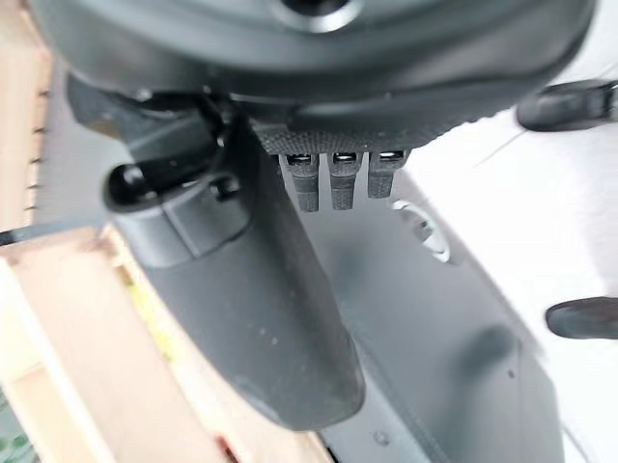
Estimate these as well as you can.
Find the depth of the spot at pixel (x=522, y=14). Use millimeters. Roughly 43 millimeters.
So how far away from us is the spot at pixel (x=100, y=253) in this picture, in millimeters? Roughly 259 millimeters.
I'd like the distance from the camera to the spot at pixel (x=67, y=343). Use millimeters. Roughly 215 millimeters.
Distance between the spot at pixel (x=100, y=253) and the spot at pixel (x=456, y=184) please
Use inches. Roughly 21.3 inches.
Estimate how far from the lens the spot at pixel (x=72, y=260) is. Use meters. Roughly 0.243 meters.
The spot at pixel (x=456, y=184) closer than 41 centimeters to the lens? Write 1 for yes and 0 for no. 0
